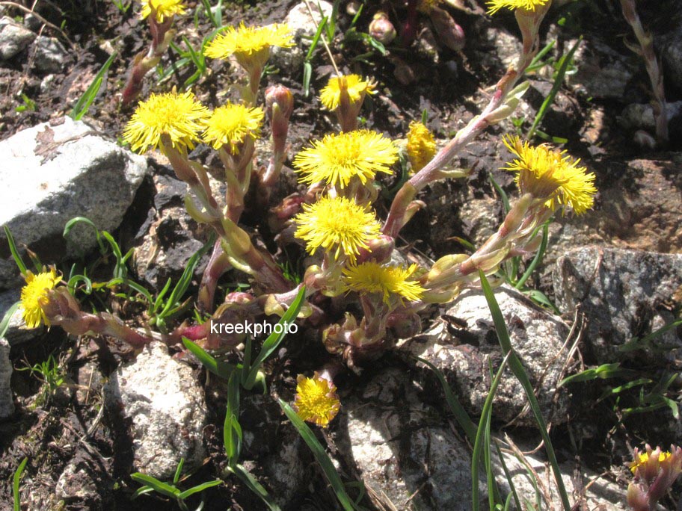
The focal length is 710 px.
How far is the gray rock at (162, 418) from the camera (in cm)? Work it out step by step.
Edge pixels: (157, 342), (158, 478)
True size ~ 3.9 cm
Size in pixels = sqrt((158 - 157)**2 + (478 - 342)**2) = 136 px
Distance = focal length * true size / size in pixels = 710 * 3.9 / 136 = 20.4 cm
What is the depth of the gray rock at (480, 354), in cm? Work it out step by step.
Edge pixels: (397, 347), (570, 347)
True size ~ 5.4 cm
Size in pixels = 570 - 397 = 173 px
Distance = focal length * true size / size in pixels = 710 * 5.4 / 173 = 22.2 cm
